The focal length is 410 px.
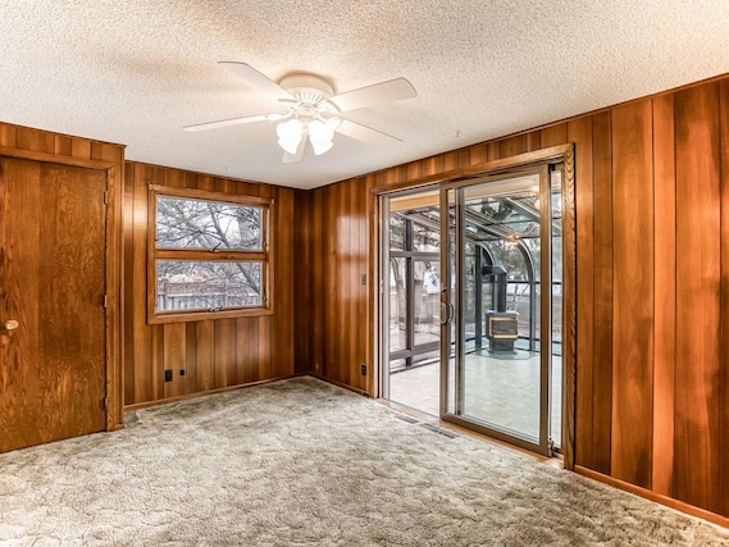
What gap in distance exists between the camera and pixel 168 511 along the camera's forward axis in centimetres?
234

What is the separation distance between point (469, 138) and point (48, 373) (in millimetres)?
3832

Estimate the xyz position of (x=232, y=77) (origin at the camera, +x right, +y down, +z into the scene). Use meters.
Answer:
(-0.72, -1.08, 2.24)

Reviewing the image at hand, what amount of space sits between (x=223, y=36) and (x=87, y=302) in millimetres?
2627

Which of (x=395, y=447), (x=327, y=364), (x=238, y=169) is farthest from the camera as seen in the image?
(x=327, y=364)

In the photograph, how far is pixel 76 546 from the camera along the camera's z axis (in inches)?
80.6

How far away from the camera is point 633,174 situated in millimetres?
2524

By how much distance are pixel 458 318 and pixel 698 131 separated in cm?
213

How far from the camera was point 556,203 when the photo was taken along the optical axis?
10.0 ft

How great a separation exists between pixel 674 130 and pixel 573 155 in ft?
1.90

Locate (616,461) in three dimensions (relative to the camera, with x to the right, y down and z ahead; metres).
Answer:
(1.62, 1.21, 2.58)

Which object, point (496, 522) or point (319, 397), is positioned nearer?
point (496, 522)

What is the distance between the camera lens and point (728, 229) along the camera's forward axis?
7.17 ft

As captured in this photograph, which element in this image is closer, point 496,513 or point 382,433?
point 496,513

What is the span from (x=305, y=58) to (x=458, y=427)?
3.11m

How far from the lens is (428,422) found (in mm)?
3732

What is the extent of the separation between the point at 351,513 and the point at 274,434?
50.7 inches

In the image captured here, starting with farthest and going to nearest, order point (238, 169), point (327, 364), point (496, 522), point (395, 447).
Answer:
point (327, 364)
point (238, 169)
point (395, 447)
point (496, 522)

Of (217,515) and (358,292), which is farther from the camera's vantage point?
(358,292)

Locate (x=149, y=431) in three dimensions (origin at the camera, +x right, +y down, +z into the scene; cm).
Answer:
(-184, 135, 350)

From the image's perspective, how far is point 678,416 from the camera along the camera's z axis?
234cm

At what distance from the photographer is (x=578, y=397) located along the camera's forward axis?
9.12ft

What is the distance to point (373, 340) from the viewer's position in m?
4.44
